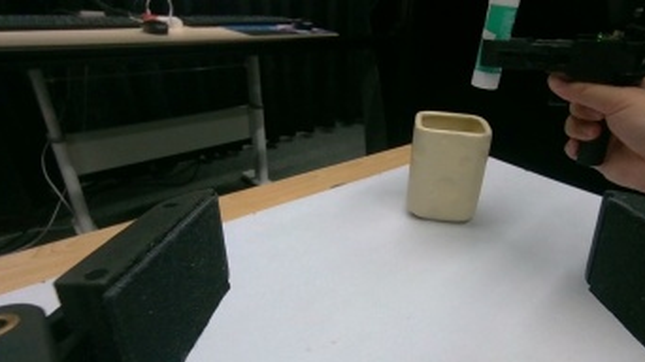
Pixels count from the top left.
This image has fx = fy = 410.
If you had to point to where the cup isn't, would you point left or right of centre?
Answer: left
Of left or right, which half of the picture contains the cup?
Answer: right
